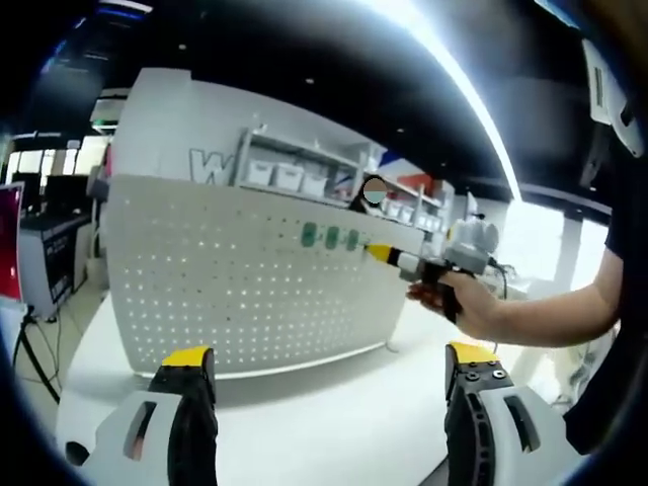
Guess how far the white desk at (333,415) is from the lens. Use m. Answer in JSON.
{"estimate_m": 0.323}
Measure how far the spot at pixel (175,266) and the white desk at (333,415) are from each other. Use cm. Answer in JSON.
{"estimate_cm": 38.5}
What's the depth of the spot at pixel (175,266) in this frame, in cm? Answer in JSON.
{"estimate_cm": 26.5}
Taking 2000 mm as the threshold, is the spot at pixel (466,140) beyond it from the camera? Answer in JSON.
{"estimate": true}
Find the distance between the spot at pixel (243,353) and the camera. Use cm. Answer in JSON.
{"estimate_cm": 36.4}
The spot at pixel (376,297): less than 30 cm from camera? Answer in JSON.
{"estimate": false}
